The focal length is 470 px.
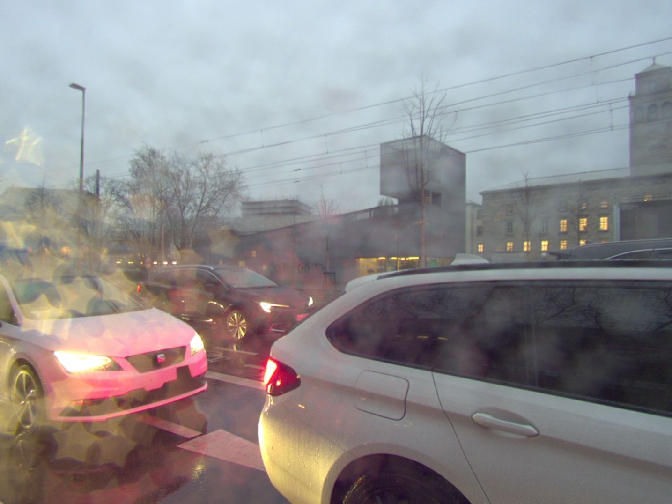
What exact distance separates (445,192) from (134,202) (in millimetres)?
42757

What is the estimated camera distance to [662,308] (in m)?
1.73

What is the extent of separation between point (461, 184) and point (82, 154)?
130 feet

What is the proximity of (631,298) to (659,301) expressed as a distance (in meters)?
0.08

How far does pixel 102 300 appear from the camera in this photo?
603 centimetres

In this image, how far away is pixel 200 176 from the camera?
75687mm

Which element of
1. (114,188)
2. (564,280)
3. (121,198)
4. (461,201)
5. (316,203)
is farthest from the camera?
(114,188)

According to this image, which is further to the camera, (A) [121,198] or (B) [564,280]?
(A) [121,198]

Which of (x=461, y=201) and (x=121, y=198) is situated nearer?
(x=461, y=201)

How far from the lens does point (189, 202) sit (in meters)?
71.7

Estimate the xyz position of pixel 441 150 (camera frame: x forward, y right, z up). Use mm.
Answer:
(11579, 2510, 2364)

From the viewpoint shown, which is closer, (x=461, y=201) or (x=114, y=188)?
(x=461, y=201)

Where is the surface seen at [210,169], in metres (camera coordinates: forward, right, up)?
(77.75, -21.38, 13.64)

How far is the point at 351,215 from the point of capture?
48.1 meters

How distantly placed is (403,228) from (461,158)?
37.2 ft

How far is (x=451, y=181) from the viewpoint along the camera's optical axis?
48334 mm

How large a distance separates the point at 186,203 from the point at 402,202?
119ft

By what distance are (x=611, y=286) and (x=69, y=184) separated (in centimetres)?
8005

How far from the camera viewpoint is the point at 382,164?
46.1 metres

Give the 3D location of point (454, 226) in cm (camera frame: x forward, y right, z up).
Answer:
(4856, 1181, 248)

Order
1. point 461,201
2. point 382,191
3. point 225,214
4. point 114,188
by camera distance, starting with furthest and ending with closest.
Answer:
point 225,214, point 114,188, point 461,201, point 382,191

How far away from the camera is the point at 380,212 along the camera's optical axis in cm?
4589

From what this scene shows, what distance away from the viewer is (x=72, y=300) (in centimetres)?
563
